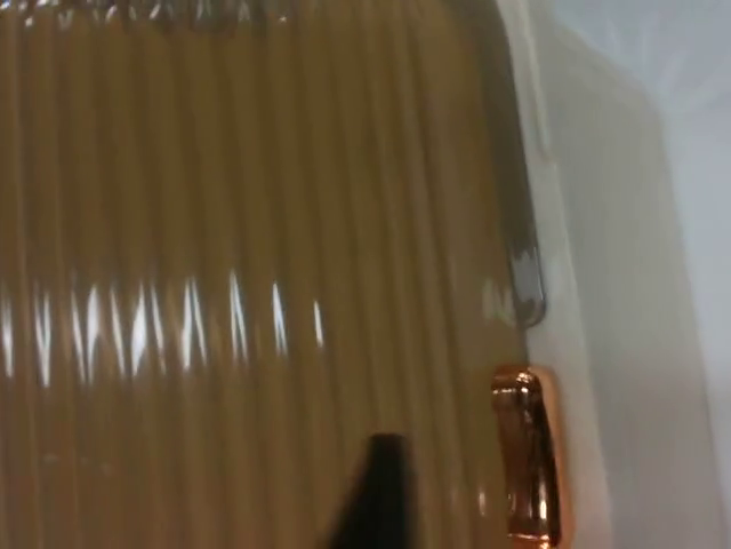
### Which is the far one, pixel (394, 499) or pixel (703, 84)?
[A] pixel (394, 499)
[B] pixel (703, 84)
B

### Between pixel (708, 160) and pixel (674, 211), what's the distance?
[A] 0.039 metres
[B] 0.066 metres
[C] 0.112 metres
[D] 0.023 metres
D

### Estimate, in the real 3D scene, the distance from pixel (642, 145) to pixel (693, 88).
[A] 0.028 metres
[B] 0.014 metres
A

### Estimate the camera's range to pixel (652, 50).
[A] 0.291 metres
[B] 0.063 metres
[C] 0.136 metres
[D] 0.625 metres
A

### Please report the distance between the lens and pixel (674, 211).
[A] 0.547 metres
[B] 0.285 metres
B

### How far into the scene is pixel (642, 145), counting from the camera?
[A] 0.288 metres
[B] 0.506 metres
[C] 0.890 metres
A

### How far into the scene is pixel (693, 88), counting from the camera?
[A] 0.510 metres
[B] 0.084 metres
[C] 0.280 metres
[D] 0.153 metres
C

